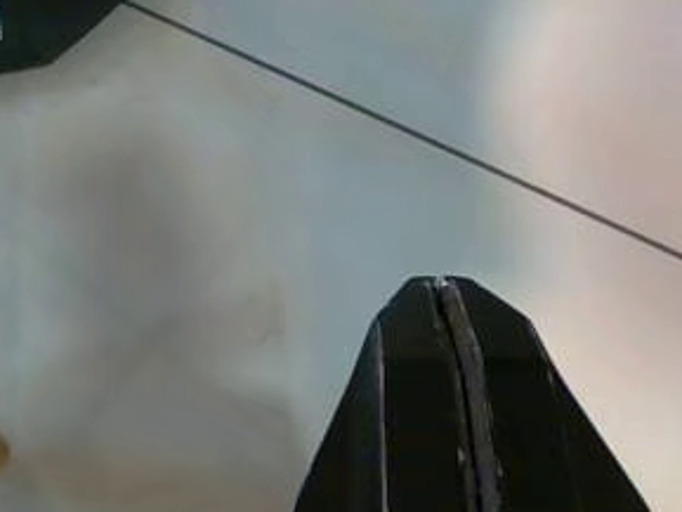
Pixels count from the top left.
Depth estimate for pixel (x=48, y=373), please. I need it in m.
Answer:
approximately 0.602 m
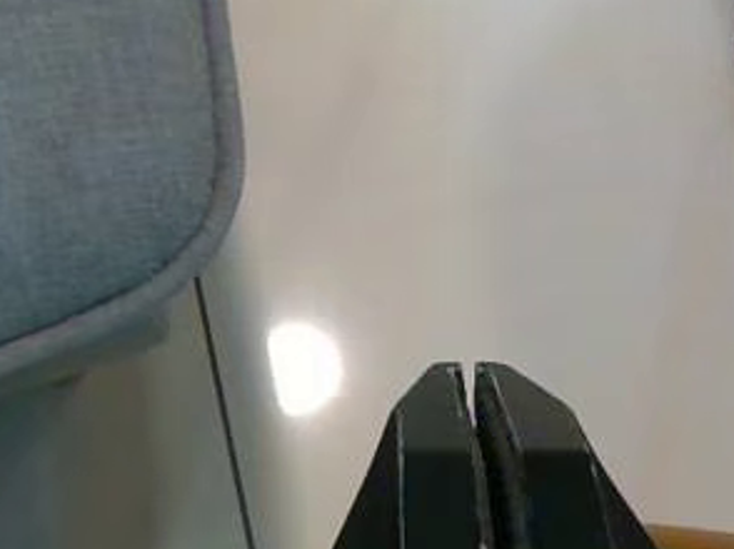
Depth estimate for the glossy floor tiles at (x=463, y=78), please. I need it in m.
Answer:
approximately 0.610 m
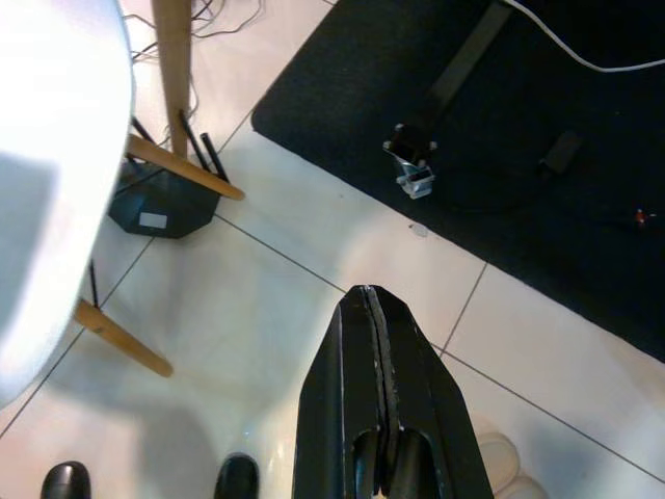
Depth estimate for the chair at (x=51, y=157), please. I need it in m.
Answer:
approximately 0.386 m
